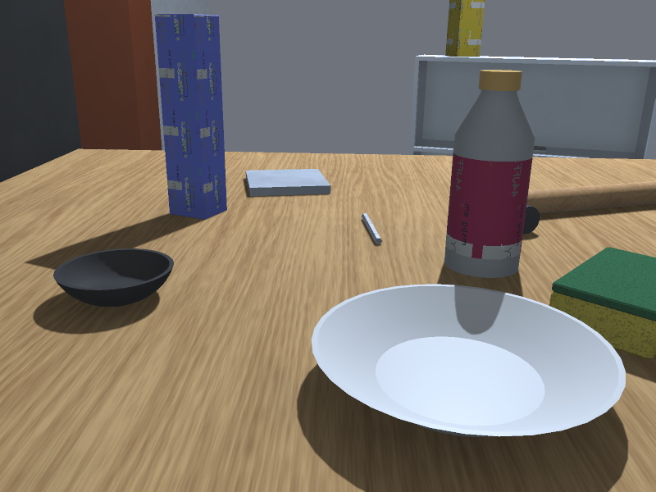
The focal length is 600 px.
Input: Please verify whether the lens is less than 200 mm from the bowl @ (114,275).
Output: no
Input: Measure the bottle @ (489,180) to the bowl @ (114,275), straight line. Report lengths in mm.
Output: 282
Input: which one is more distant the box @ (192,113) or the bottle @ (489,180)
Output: box
